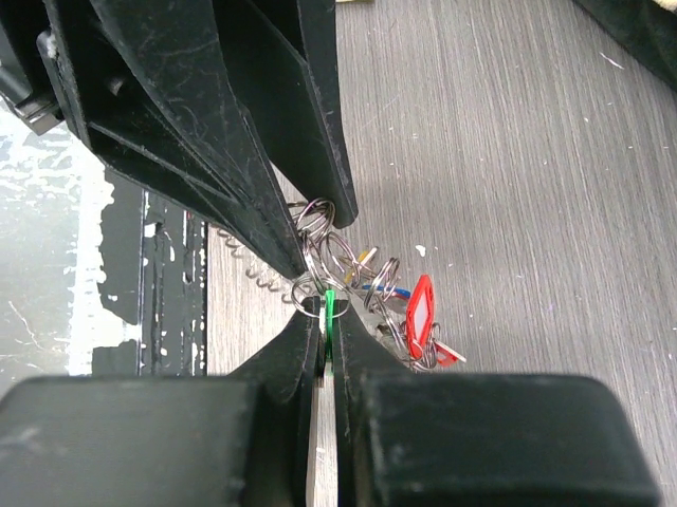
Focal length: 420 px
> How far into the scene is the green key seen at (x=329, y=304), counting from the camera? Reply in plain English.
In camera coordinates, the green key seen at (x=329, y=304) has a depth of 12.6 centimeters.
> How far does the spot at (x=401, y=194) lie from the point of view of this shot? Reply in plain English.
The estimated depth of the spot at (x=401, y=194) from the camera is 36.8 centimeters.
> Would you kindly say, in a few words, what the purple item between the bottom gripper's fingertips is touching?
That item is green, not purple
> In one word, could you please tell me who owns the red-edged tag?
Unknown
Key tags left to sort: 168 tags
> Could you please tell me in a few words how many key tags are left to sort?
168 tags
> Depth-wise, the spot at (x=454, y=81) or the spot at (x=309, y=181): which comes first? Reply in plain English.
The spot at (x=454, y=81) and the spot at (x=309, y=181) differ in depth, and the closer of them is the spot at (x=309, y=181).
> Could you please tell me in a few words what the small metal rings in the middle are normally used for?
Holding keys or tags together
